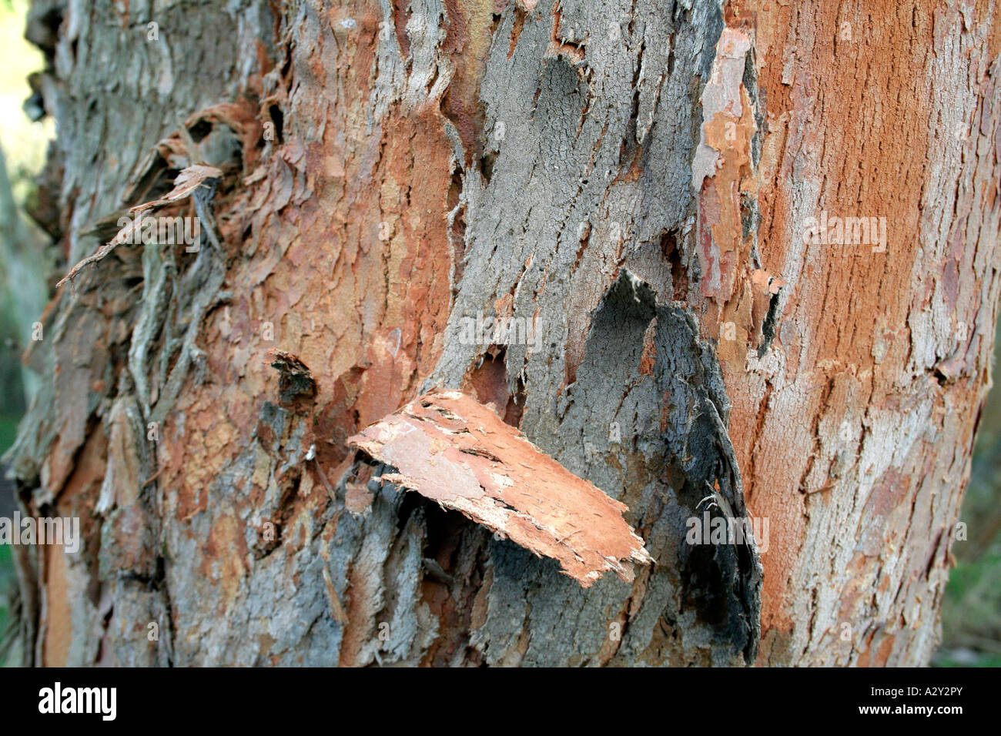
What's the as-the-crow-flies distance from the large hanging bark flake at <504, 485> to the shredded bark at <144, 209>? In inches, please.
Close to 13.6 inches.

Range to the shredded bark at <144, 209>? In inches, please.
Maybe 23.1 inches.

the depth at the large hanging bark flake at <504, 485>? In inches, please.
About 20.4 inches.

